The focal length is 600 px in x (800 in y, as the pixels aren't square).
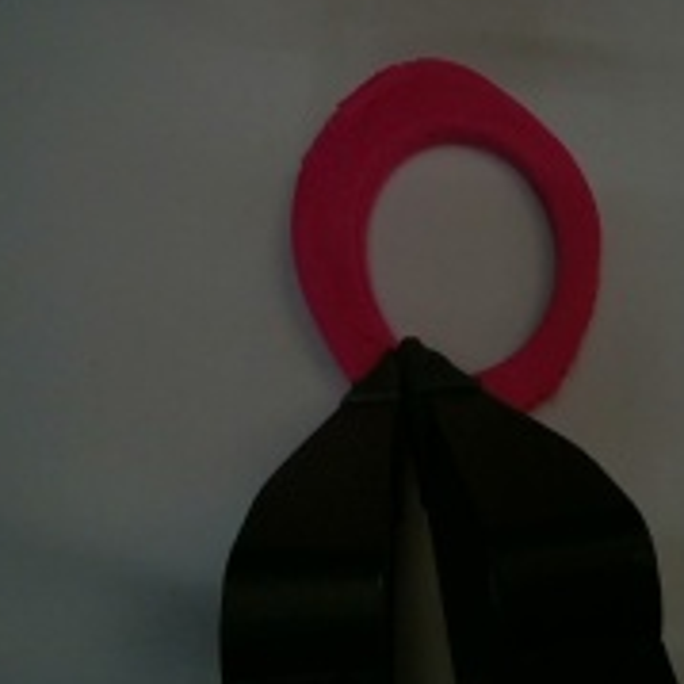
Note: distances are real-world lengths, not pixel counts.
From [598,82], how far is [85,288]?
159mm

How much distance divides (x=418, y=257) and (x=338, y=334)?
0.029 metres

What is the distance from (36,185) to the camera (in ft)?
0.577

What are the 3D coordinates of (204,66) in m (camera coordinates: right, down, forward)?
(-0.043, -0.064, 0.186)

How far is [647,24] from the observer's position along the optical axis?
187 millimetres

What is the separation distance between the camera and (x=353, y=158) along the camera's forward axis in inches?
6.65

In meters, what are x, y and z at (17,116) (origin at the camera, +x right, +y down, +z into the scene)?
(-0.097, -0.051, 0.183)

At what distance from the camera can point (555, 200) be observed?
16.4 centimetres

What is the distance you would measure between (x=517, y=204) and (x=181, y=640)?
12.1 centimetres

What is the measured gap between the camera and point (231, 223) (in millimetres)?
170

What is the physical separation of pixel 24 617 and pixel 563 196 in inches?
6.16

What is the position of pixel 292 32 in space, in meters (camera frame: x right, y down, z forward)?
(-0.016, -0.074, 0.189)

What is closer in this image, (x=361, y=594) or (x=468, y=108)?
(x=361, y=594)

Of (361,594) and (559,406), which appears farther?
(559,406)

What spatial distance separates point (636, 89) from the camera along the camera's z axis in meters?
0.180

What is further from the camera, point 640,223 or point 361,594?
point 640,223

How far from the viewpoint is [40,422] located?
0.156 m

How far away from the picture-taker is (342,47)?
0.187m

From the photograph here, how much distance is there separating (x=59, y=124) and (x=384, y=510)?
5.85 inches

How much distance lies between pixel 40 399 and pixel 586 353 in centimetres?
14.2

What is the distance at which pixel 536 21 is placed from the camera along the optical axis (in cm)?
18.8
